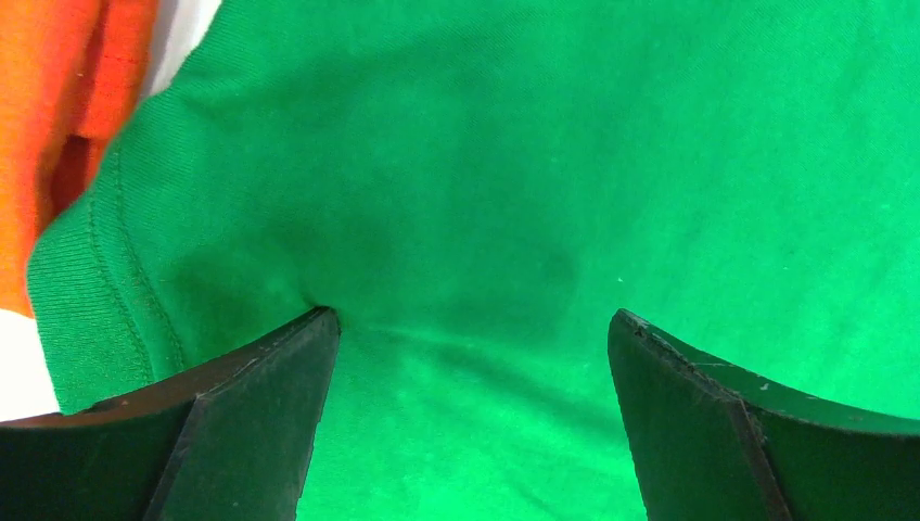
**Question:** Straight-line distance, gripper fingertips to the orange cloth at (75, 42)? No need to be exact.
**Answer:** 12 cm

